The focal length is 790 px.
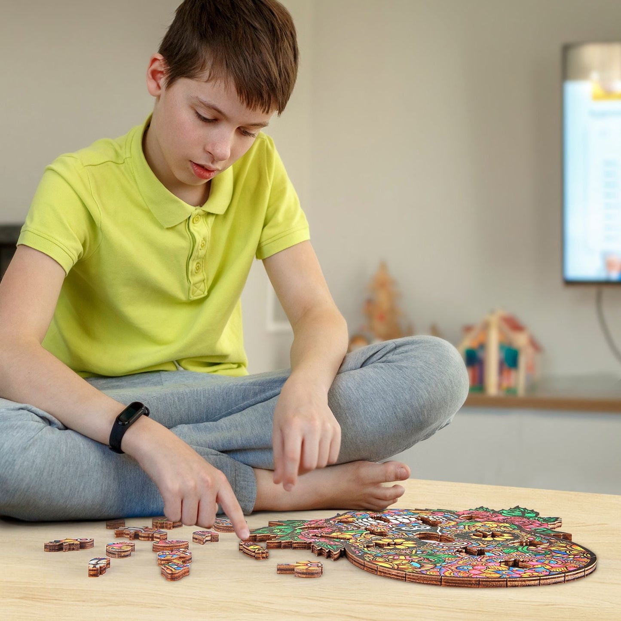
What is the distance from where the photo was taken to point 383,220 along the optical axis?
2979 millimetres

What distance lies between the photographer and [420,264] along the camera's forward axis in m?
2.94

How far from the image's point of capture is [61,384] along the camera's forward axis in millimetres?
1027

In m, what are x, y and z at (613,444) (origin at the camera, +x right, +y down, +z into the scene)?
(0.95, 0.42, 2.48)

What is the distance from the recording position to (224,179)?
133 centimetres

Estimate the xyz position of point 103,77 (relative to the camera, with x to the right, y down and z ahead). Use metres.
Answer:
(-0.65, -0.74, 2.50)

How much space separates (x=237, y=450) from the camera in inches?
45.0

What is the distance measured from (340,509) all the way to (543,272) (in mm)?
1914

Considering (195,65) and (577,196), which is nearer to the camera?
(195,65)

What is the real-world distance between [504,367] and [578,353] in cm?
33

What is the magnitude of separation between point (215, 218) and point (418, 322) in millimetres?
1718

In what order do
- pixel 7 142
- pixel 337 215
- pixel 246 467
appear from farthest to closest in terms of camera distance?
pixel 337 215, pixel 7 142, pixel 246 467

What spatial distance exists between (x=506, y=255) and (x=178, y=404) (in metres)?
1.95

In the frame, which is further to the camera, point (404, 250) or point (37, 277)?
point (404, 250)

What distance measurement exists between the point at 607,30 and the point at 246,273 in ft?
6.62

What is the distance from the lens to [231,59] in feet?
3.58

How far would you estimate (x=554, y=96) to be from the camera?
9.21 feet

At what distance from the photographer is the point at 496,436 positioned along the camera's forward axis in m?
2.59

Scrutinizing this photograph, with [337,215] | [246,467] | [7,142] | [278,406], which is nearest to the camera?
[278,406]

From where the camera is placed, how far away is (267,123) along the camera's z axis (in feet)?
3.79

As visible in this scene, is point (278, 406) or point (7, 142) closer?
point (278, 406)

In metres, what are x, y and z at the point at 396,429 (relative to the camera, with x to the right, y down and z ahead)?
(0.12, 0.16, 1.09)

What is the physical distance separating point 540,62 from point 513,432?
1.31 m
